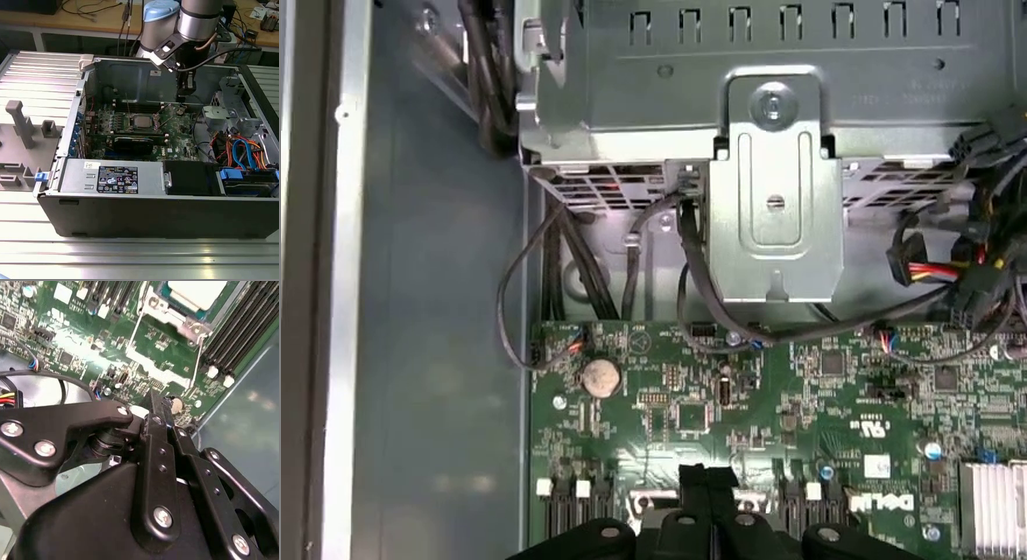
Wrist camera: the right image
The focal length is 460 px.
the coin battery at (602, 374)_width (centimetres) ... 2.1
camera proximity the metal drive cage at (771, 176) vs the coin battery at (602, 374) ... metal drive cage
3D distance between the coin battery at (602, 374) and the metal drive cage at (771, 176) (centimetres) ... 13.6
